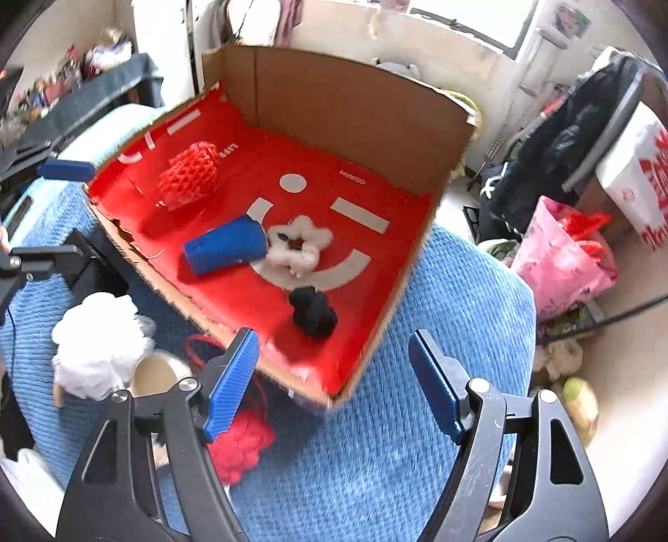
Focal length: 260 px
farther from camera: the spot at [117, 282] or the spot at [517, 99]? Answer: The spot at [517, 99].
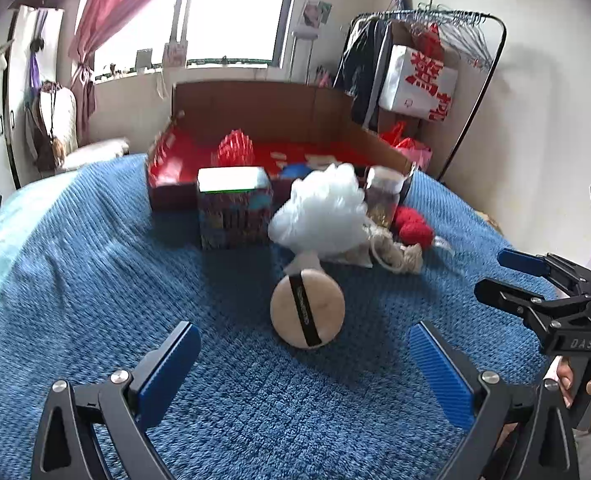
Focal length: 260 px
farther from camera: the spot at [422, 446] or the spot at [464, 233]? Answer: The spot at [464, 233].
